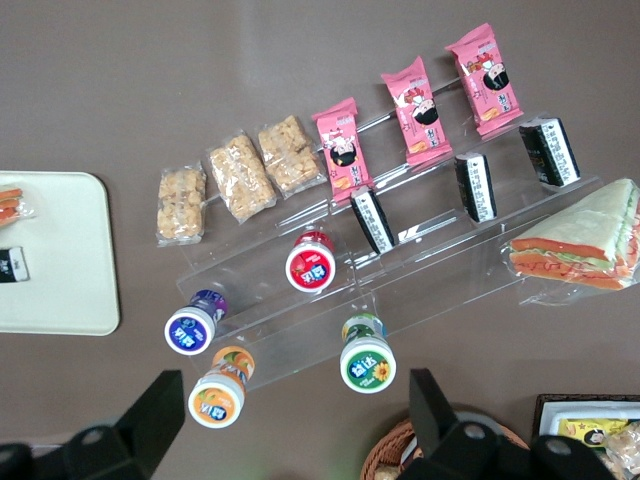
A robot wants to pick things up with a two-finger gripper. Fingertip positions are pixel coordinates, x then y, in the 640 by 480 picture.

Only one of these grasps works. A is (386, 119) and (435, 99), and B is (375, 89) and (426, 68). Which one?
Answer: A

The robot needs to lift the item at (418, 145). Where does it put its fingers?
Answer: [[389, 127], [438, 108]]

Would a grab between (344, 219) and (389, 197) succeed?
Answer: Yes

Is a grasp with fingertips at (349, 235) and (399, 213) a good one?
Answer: Yes

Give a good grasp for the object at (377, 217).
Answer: [[352, 227], [391, 209]]

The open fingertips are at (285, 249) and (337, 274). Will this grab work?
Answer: Yes

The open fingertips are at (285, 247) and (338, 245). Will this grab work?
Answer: Yes

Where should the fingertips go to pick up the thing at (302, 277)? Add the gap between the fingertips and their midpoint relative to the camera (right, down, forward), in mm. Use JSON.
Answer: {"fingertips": [[281, 253], [344, 268]], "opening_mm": 76, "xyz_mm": [-14, 24, 454]}

